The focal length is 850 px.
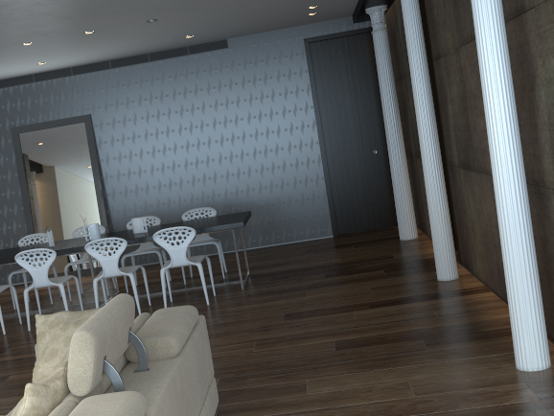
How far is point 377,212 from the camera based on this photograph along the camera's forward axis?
12246 mm

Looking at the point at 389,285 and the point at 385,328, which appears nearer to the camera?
the point at 385,328

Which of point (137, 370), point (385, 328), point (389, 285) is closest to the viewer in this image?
point (137, 370)

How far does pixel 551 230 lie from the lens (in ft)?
16.5

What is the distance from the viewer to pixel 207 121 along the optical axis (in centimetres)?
1212

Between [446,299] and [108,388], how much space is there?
4029 mm

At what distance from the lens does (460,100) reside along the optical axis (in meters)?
7.25

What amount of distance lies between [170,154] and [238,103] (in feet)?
4.01

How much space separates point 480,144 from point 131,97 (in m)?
6.63

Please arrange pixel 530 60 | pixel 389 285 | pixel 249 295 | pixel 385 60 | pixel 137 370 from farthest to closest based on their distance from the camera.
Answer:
pixel 385 60
pixel 249 295
pixel 389 285
pixel 530 60
pixel 137 370

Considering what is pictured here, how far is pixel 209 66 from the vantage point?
1205cm

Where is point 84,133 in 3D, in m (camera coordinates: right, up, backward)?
(-2.77, 1.07, -12.15)

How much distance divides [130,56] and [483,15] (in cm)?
804

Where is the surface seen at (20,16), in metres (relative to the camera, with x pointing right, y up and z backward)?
(-2.34, 1.75, -7.68)

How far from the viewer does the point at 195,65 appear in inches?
475

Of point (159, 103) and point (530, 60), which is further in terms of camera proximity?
point (159, 103)

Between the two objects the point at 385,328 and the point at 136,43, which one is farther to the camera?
the point at 136,43

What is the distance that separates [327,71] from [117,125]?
10.1 feet

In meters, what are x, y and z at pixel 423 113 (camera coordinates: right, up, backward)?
(1.30, 0.84, -7.74)

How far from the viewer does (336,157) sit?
12200 millimetres

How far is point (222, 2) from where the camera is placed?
29.1 ft

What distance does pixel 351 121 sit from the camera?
12.1 m

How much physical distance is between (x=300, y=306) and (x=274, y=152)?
4.74m
